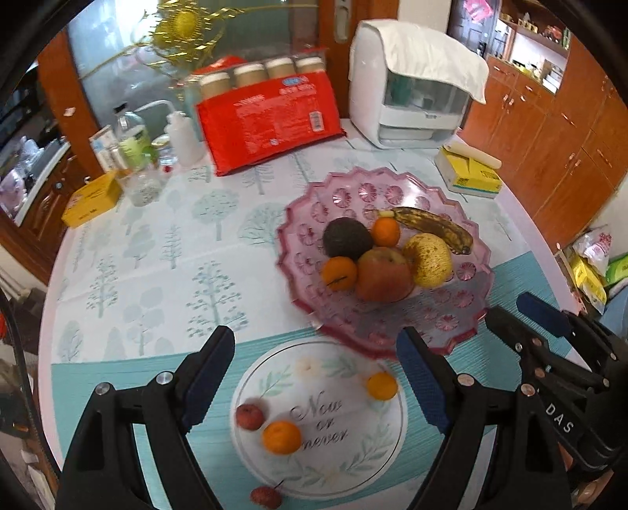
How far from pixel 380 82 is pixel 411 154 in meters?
0.19

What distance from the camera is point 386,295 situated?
26.5cm

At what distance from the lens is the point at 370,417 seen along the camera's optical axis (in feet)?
0.76

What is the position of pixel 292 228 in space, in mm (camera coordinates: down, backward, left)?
(-45, -289, 24)

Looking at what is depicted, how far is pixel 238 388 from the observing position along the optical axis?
249 millimetres

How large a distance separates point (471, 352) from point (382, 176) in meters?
0.29

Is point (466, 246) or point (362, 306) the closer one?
point (466, 246)

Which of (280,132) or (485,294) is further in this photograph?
(280,132)

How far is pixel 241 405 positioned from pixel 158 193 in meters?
0.44

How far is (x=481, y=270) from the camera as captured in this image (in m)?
0.26

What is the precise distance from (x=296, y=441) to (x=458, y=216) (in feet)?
1.17

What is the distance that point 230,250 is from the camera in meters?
0.34

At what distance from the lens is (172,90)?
0.40 meters

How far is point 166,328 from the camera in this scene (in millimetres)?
281

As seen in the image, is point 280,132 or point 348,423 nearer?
point 348,423

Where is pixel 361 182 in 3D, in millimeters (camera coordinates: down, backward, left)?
(-126, -342, -74)

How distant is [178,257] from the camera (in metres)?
0.34

